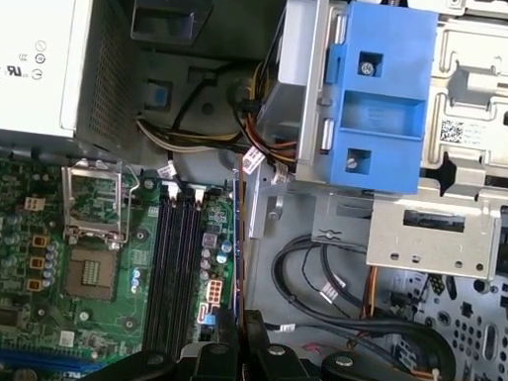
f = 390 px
The green motherboard at x=47, y=306 has a depth from the camera of 33 centimeters.
The estimated length of the blue drive cage at x=380, y=70 is 8 centimeters.
The blue drive cage at x=380, y=70 has a width of 4 centimeters.
From the blue drive cage at x=380, y=70 to the green motherboard at x=47, y=306 it is 30 centimeters.
